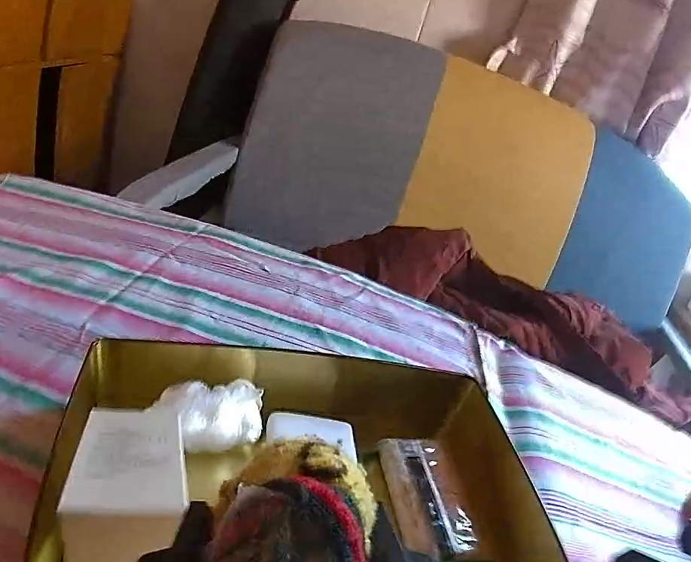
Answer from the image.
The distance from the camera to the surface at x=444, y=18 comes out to 1102 millimetres.
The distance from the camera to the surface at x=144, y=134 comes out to 1292 millimetres.
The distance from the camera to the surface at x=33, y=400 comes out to 258 millimetres.
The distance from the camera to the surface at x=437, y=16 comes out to 1101 millimetres.
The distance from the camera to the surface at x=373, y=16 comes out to 1121 millimetres.
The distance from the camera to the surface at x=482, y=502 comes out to 289 millimetres.
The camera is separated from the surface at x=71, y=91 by 979 millimetres.
